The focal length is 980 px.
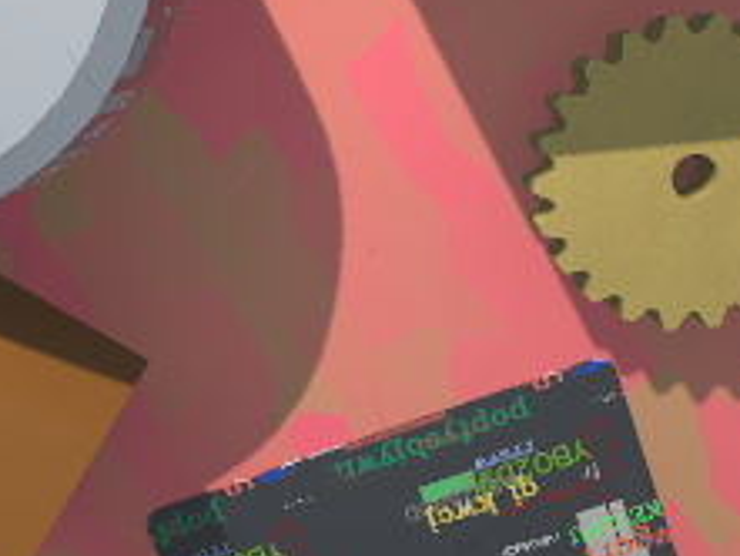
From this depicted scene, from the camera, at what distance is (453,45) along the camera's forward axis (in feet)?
0.510

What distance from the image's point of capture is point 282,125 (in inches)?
6.19

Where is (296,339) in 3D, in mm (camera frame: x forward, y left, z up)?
(166, 13, -10)

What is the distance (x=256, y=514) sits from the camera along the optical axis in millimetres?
172

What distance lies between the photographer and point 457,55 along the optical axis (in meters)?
0.156

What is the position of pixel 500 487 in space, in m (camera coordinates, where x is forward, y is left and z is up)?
(0.172, -0.022, -0.036)

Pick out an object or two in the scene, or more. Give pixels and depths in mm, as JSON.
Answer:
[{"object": "gear", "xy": [731, 189], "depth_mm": 153}]

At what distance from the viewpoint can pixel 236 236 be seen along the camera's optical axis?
0.161 m

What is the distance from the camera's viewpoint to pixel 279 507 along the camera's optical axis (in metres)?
0.172

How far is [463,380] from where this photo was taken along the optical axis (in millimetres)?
168

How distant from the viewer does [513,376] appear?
6.63 inches
